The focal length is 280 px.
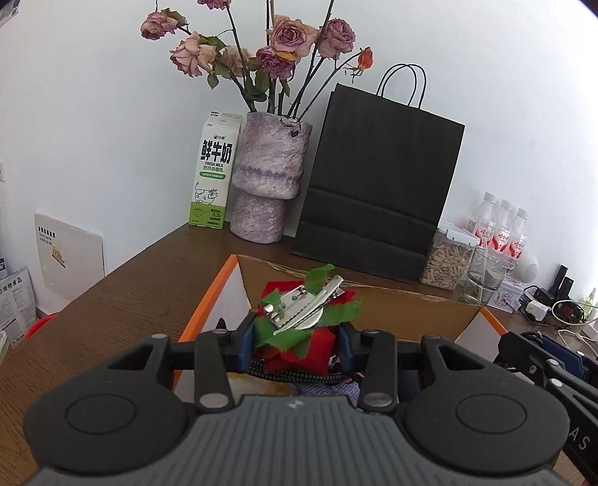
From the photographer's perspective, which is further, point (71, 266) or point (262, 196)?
point (71, 266)

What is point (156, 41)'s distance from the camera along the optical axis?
494 millimetres

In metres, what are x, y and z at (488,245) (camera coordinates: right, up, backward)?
(0.449, 0.011, -0.544)

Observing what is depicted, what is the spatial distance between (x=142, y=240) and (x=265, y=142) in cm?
46.4

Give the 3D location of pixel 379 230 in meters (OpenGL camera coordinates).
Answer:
(0.152, 0.037, -0.498)

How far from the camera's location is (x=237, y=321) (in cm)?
27.1

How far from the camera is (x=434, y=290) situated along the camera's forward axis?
0.520 m

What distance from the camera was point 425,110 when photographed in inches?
19.90

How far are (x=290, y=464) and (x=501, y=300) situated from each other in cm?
64.7

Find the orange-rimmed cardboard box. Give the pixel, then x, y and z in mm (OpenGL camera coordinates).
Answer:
(378, 310), at (96, -72, -315)

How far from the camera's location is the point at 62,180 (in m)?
0.650

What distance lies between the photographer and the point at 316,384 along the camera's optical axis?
0.150 m

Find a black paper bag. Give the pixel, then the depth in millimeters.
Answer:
[378,187], 477 millimeters

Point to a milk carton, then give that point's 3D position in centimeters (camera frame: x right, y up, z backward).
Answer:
(212, 176), at (-16.4, 14.3, -51.4)

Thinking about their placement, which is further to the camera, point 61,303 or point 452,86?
point 61,303

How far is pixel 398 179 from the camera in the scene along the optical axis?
467mm

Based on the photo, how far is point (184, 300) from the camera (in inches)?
12.42

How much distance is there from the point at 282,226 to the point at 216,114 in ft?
0.877

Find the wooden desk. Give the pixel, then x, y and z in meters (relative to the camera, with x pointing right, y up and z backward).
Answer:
[123,292], at (-0.211, -0.052, -0.292)

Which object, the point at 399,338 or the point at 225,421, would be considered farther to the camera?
the point at 399,338

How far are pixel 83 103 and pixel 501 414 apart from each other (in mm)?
979
